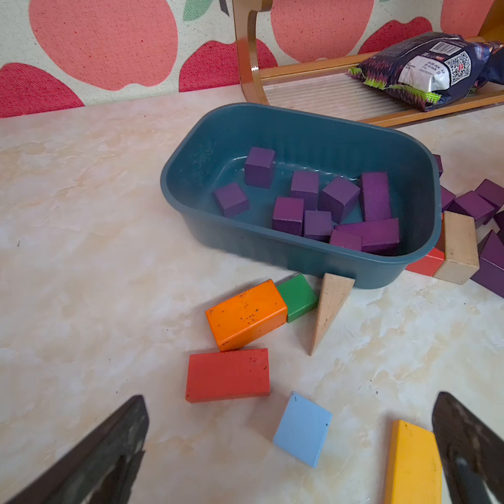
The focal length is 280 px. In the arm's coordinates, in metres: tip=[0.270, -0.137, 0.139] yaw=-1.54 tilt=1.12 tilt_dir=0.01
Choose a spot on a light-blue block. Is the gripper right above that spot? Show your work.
Light-blue block: pixel (301, 433)
Where the gripper would land: (282, 436)
Offset right in the image ≈ 0.011 m
Offset up in the image ≈ 0.002 m
Image right, in the arm's axes = (cos(yaw), sin(yaw)) = (cos(-1.54), sin(-1.54)) = (0.031, -1.000)
Image up, in the arm's axes = (-sin(yaw), cos(yaw)) = (1.000, 0.031)
Move = offset right × image right + offset up × image up = 0.011 × (0.031, -1.000) + 0.002 × (1.000, 0.031) = (0.002, -0.011) m
Target = tip + move = (0.270, -0.137) + (0.002, -0.011) = (0.272, -0.148) m
Length of the move = √(0.002² + (-0.011)²) = 0.011 m
Lined up (within 0.02 m)? 0.011 < 0.02, so yes
